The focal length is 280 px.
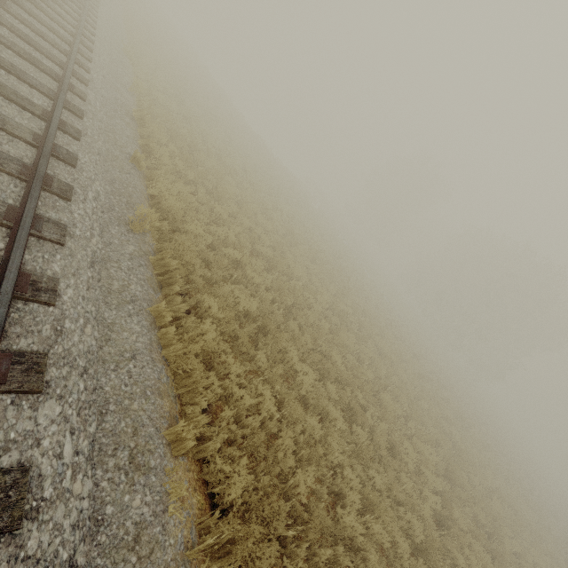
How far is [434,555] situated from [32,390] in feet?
28.4

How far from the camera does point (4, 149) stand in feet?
14.2

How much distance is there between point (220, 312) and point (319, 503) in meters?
4.07

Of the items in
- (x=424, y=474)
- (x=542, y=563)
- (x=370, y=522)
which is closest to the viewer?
(x=370, y=522)

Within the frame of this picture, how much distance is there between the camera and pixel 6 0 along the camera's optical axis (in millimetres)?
7195

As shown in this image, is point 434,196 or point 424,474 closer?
point 424,474

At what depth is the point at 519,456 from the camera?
98.8 feet

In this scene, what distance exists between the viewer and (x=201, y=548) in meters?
3.15

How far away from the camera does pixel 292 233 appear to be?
16.0 meters

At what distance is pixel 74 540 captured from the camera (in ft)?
7.92

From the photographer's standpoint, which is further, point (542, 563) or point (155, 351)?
point (542, 563)

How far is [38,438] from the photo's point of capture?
258 cm

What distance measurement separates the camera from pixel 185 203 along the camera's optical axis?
8.34 m

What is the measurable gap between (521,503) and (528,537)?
4.64 m

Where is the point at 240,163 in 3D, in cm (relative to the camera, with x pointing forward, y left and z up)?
(1791, 277, 758)

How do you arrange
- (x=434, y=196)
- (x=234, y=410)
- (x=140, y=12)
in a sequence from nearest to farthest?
1. (x=234, y=410)
2. (x=140, y=12)
3. (x=434, y=196)

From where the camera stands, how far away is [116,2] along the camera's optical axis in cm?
1953

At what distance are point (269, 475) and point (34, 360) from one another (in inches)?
150
